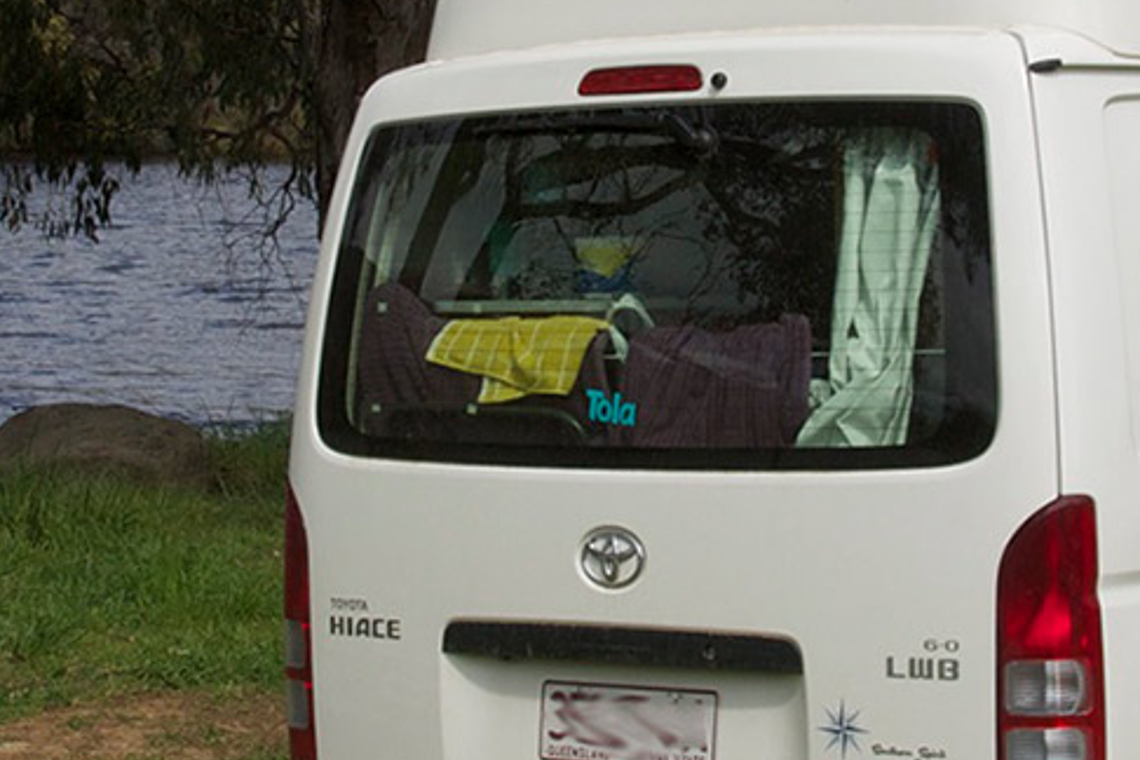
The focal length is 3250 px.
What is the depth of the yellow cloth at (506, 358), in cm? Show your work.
Edge pixels: (424, 357), (587, 353)
Physical span ≈ 27.7 cm
Apparent span = √((587 − 424)² + (357 − 353)²) = 163 px
Depth = focal length × physical span ÷ apparent span = 3250 × 27.7 ÷ 163 = 552.3 cm
